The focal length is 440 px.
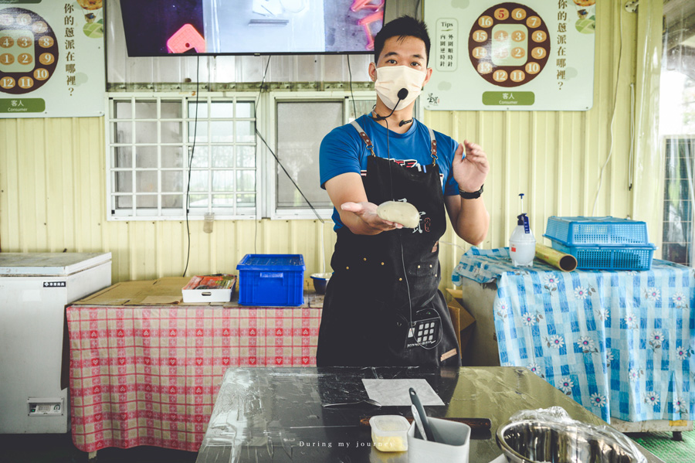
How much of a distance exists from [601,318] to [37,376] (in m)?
3.35

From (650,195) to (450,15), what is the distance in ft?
6.62

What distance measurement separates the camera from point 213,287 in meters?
2.81

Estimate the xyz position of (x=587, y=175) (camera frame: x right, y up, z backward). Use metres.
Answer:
(1.82, 0.42, -3.36)

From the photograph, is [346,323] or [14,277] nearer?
[346,323]

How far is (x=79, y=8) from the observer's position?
10.4ft

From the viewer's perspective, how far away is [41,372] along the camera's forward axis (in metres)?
2.67

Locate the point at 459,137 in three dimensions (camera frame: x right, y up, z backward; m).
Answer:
(0.84, 0.70, -3.32)

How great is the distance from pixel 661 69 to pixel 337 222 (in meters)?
3.06

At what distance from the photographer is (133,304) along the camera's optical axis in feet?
8.73

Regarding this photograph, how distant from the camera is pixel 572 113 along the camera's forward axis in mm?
3338

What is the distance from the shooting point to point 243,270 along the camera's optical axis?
8.79ft

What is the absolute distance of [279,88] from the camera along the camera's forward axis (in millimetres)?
3252

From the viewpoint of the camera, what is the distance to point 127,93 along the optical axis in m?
3.24

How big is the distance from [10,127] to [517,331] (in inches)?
148

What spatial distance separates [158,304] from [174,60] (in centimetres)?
179

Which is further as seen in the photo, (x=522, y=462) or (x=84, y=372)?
(x=84, y=372)

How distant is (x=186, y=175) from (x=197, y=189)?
0.41ft

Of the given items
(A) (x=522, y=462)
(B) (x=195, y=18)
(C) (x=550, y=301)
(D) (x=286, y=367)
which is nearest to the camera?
(A) (x=522, y=462)

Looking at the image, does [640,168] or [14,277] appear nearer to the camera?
[14,277]

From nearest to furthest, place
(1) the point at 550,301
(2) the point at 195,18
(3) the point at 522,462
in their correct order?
(3) the point at 522,462, (1) the point at 550,301, (2) the point at 195,18

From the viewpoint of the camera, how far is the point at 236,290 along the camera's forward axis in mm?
3064

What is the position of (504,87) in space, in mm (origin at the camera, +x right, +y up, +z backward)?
(1165, 1065, -3275)
